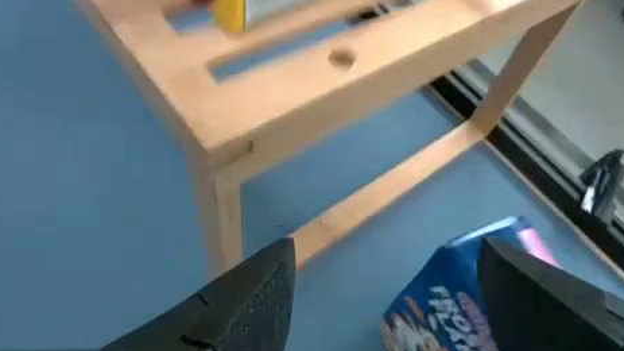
Tool tip moves 96 mm along its heading. Still short of the blue cereal box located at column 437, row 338 afterwards? Reply YES or NO. NO
what in-plane offset gets the end effector aligned with the blue cereal box in the wrist cam view
No need to be exact. right 28 mm, then down 85 mm
